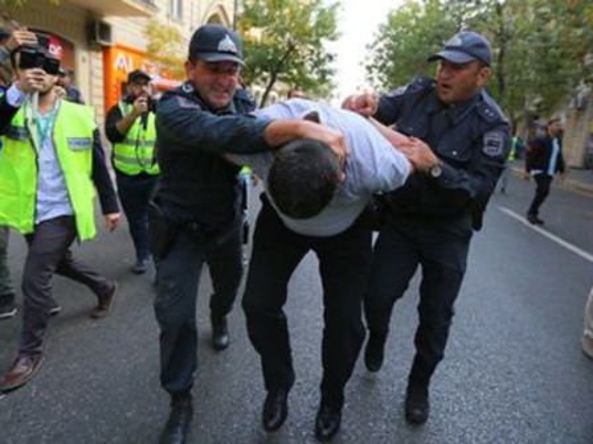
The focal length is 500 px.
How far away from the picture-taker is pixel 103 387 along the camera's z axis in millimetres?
2835

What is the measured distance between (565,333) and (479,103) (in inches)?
96.8

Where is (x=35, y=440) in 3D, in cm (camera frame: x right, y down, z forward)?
(-122, 102, 236)

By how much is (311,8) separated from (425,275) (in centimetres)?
2038

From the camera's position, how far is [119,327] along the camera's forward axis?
12.0 ft

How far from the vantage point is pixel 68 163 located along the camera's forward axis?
9.84ft

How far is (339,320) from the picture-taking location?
2330mm

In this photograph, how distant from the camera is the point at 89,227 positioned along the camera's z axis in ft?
10.2

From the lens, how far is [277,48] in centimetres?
2140

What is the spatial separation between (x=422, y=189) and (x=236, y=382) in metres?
1.57

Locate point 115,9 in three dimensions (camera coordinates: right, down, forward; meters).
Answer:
(-5.26, -6.19, 14.65)

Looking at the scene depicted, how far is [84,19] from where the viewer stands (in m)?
14.4

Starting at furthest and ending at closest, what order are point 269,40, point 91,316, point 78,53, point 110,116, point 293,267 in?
point 269,40
point 78,53
point 110,116
point 91,316
point 293,267

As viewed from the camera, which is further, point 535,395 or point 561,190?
point 561,190

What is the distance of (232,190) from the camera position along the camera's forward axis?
2445mm

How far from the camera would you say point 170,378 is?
238 cm

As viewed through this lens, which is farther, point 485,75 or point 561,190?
point 561,190

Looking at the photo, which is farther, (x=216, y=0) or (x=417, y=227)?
(x=216, y=0)

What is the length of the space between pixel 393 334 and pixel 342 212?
79.5 inches

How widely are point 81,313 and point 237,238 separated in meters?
1.79

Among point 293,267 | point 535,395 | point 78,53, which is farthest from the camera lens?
point 78,53

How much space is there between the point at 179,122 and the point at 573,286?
498 cm

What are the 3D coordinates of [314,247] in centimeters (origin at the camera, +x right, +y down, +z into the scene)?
(8, 12, 224)
